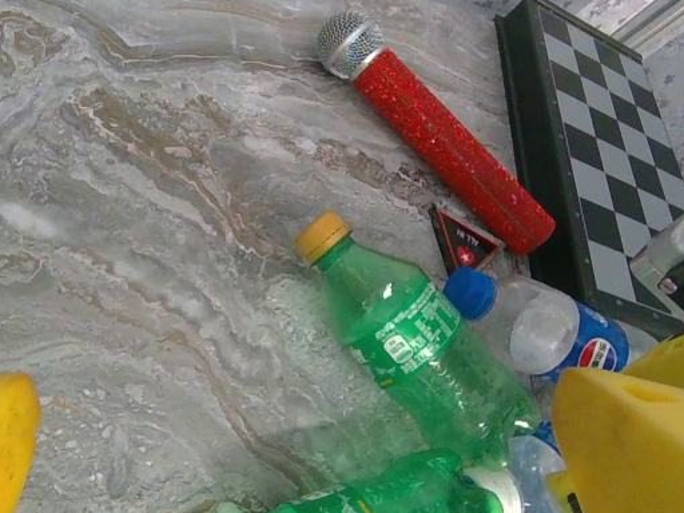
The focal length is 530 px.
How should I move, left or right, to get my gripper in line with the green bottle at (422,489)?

Right.

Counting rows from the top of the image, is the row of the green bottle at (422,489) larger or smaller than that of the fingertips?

Larger.

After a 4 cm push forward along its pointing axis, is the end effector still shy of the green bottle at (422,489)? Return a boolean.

True

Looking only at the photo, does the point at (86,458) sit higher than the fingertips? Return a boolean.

False.

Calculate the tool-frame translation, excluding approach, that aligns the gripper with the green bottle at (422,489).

Right: 6.0 cm / down: 14.7 cm.

